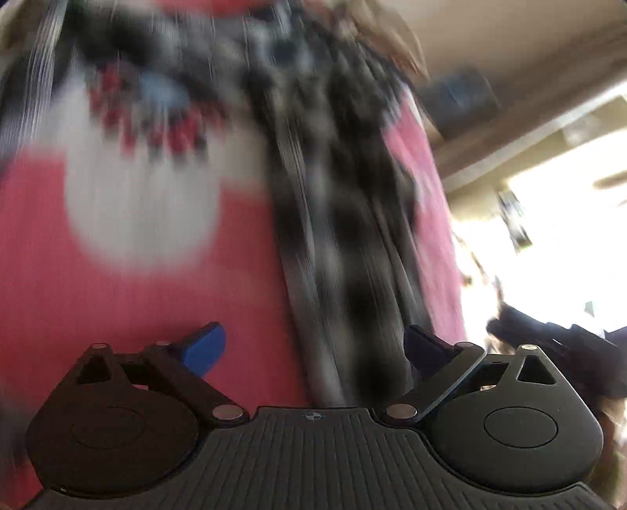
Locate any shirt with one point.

<345, 235>

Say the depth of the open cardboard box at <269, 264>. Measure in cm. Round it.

I can't answer that: there isn't an open cardboard box in the photo.

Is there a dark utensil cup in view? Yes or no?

no

